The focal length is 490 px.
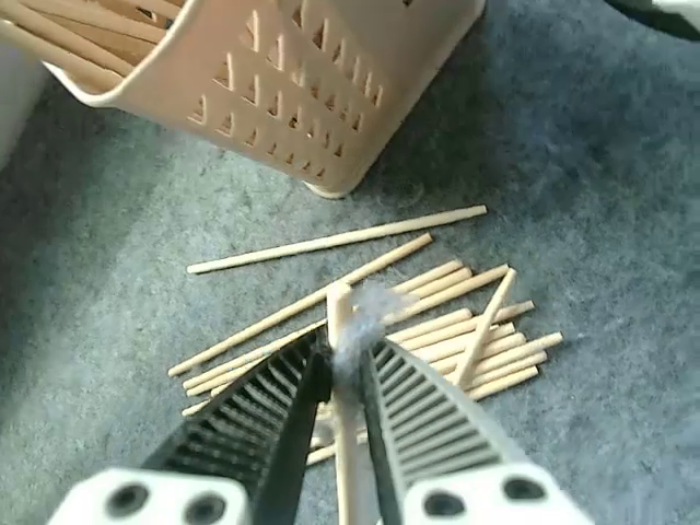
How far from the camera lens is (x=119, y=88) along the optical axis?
0.454 ft

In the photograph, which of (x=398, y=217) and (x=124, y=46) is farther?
(x=398, y=217)

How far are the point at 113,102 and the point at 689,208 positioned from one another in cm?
22.9

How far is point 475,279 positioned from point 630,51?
0.413 ft

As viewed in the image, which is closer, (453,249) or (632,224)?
(632,224)

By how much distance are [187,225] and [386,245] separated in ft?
0.47

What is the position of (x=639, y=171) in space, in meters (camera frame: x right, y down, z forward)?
(0.131, -0.041, 0.224)

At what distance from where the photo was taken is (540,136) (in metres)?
0.24

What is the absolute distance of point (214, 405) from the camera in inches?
3.96

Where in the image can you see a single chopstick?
[340,312]

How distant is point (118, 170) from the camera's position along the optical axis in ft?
1.18

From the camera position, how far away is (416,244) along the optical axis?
261 millimetres

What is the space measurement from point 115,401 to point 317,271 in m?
0.18

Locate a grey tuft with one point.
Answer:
(371, 312)

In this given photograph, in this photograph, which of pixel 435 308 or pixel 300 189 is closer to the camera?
pixel 435 308

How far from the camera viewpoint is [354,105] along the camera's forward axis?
23.2 cm

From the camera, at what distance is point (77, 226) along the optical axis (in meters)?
0.38

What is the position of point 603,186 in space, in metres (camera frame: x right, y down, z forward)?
(0.117, -0.035, 0.230)

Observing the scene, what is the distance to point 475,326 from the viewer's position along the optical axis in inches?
9.72
